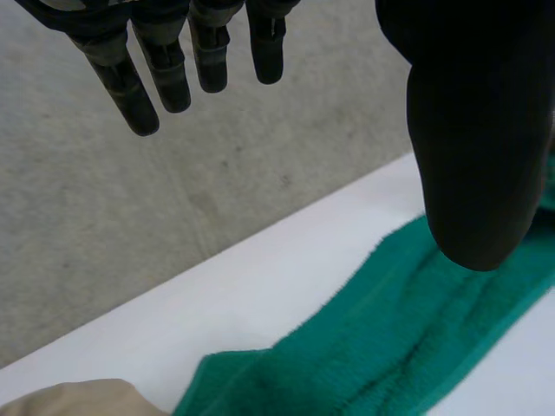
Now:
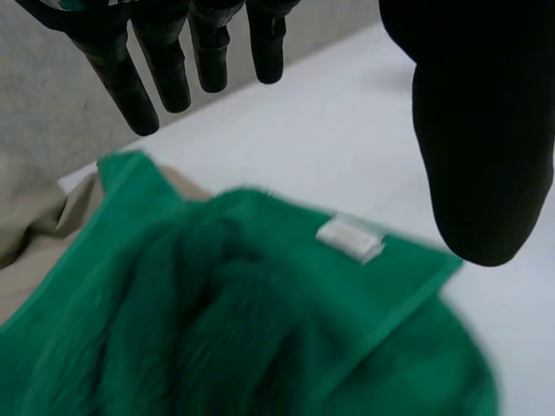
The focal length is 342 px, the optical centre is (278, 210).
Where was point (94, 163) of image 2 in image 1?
[65, 336]
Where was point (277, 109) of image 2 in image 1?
[287, 271]
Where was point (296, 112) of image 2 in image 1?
[309, 278]
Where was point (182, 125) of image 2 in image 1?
[176, 285]
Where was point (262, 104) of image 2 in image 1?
[269, 262]
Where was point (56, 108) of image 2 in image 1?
[29, 275]
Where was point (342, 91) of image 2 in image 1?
[364, 249]
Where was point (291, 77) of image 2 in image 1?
[304, 225]
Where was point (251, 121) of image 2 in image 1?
[255, 288]
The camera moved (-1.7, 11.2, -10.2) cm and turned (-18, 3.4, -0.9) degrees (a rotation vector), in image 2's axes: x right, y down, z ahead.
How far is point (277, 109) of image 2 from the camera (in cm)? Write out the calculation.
Match in image 1: (287, 271)
Lens distortion: small
Corrected for the turn = (287, 271) rotated by (18, -3.4, 0.9) degrees = (266, 163)
Disparity in y = 163 - 109 = 54 px
Pixels from centre = 163 - 210 = -47 px
Depth = (focal length * move down - pixels from centre * move ahead) / disparity = (342 * 11.2 - (-47) * (-10.2)) / 54 = (3830.4 - 479.4) / 54 = 3351 / 54 = 62.1 cm
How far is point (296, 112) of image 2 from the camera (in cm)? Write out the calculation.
Match in image 1: (309, 278)
Lens distortion: small
Corrected for the turn = (309, 278) rotated by (18, -3.4, 0.9) degrees = (288, 170)
Disparity in y = 170 - 112 = 58 px
Pixels from centre = 170 - 210 = -40 px
Depth = (focal length * move down - pixels from centre * move ahead) / disparity = (342 * 11.2 - (-40) * (-10.2)) / 58 = (3830.4 - 408) / 58 = 3422.4 / 58 = 59.0 cm
